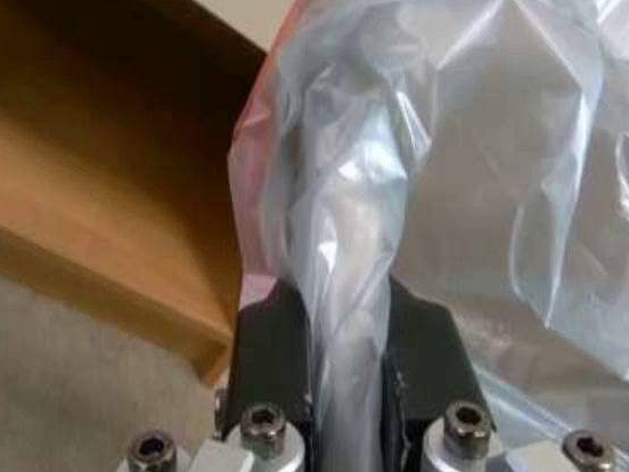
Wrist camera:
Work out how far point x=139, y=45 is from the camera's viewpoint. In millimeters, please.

Approx. 592mm.

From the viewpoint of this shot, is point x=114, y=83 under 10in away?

No.

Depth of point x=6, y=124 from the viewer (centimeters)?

Approx. 44.8cm.

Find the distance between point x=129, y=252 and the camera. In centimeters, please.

Approx. 46.7cm.

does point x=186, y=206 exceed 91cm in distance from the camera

No.

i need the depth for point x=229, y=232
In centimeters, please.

Approx. 54.8cm.

